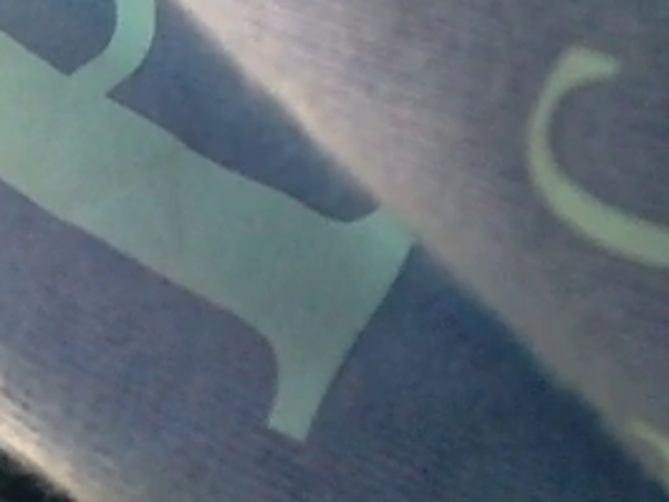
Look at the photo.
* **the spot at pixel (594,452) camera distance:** 58 mm
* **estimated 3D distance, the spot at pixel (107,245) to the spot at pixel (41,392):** 10 mm
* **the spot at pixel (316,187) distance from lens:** 63 mm
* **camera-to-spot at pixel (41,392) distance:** 57 mm
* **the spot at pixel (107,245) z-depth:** 60 mm
